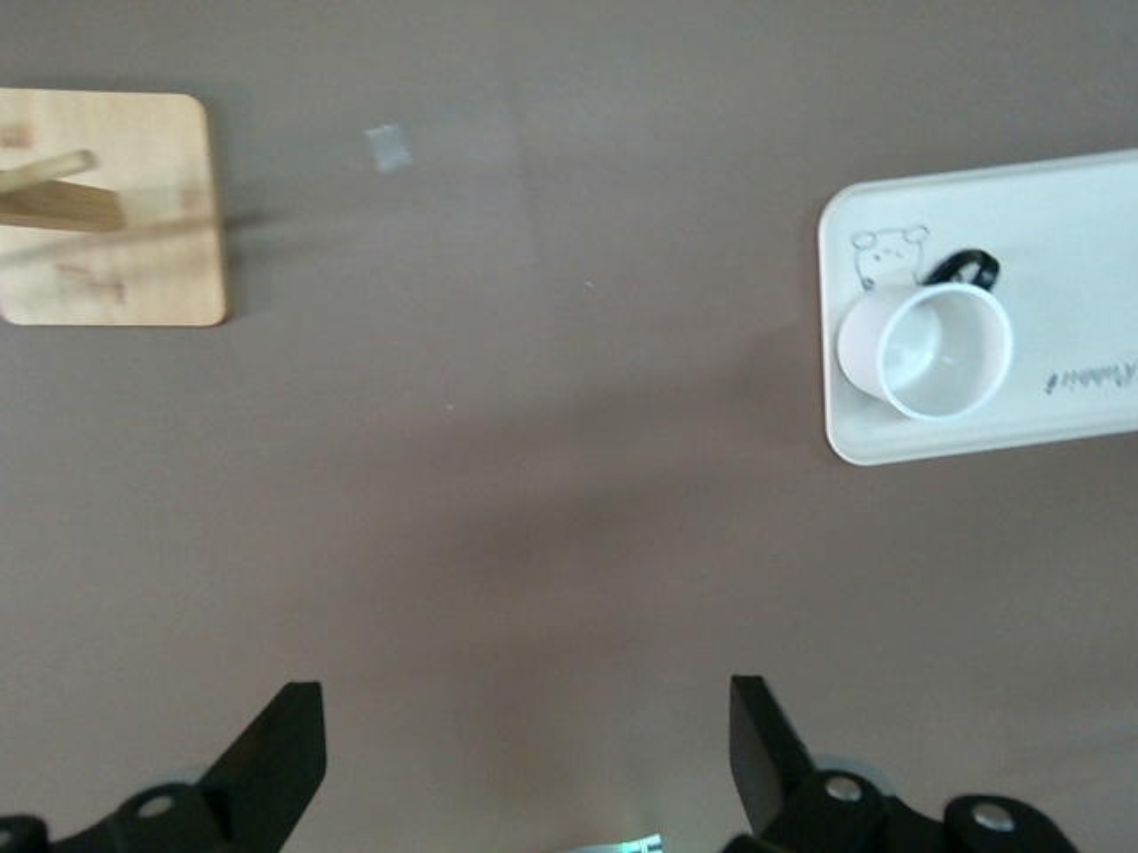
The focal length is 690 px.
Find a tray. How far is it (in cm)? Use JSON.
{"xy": [1057, 221], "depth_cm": 53.1}
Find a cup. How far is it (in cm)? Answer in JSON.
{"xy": [927, 347], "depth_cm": 55.0}
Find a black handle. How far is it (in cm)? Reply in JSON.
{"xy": [989, 262], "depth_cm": 51.0}
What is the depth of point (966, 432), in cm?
56.8
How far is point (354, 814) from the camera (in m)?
0.627
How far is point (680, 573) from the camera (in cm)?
58.6
